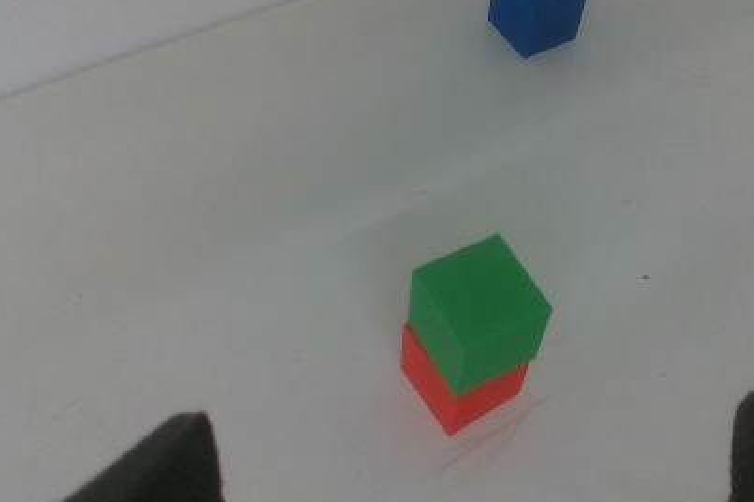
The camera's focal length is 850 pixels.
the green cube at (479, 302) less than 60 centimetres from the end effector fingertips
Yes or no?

Yes

